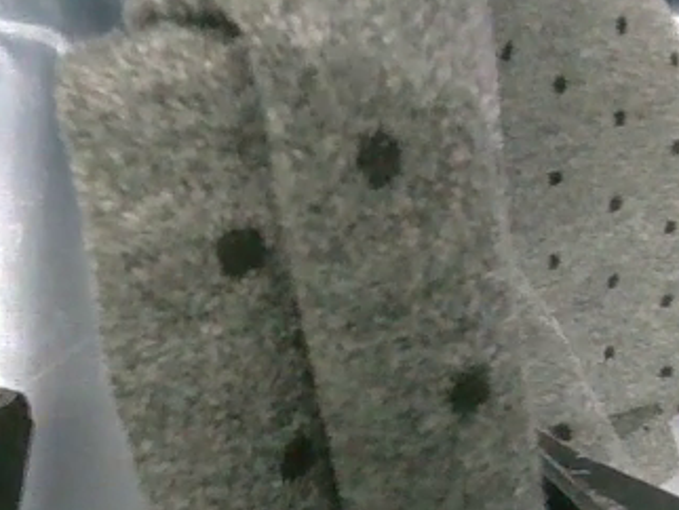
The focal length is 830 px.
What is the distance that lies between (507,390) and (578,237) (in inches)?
6.47

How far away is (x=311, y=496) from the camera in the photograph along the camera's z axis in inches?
2.93

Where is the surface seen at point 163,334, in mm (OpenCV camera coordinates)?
(-14, 6, 65)

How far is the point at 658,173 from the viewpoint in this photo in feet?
0.754

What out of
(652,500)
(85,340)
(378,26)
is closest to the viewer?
(378,26)

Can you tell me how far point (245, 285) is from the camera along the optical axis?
6.5 centimetres

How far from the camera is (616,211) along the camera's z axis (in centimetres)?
22.8

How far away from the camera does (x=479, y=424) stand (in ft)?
0.225

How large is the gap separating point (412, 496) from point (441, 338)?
1.8 cm

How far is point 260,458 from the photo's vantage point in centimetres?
7.1

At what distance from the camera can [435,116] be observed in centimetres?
5.9

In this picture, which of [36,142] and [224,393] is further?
[36,142]

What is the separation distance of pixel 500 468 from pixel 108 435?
175 mm

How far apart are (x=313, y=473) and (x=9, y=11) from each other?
20.7cm

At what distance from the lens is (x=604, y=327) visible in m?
0.230

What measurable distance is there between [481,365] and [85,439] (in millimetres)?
178

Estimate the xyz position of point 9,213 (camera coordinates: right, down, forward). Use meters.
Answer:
(-0.092, -0.012, 0.223)

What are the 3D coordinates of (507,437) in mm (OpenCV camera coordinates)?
(14, 15, 70)

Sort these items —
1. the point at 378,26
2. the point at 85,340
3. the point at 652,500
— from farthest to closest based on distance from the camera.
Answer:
the point at 85,340 > the point at 652,500 > the point at 378,26

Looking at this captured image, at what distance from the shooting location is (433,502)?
7.3 cm

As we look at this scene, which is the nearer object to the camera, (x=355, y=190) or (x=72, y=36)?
(x=355, y=190)

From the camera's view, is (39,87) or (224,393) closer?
(224,393)
